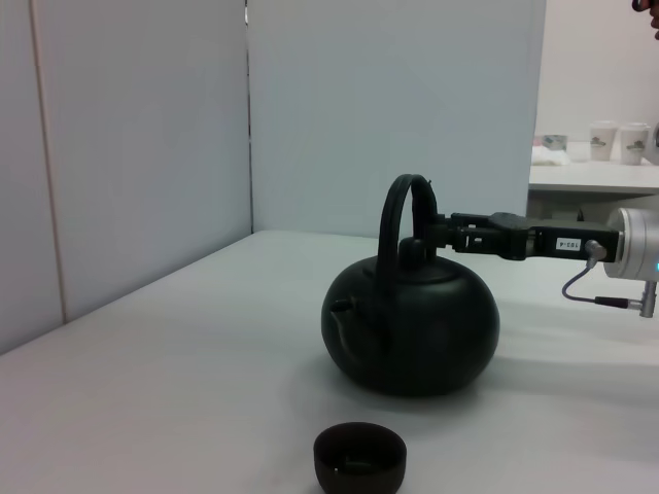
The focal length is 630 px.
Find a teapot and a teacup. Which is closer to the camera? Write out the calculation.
Teapot: at (412, 324), depth ≈ 42.4 cm
Teacup: at (359, 457), depth ≈ 37.0 cm
Depths: 37.0 < 42.4
Answer: teacup
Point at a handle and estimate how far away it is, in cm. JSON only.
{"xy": [396, 206], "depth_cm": 43.2}
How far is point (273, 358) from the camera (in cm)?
52.5
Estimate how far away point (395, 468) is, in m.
0.34
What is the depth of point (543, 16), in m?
0.77
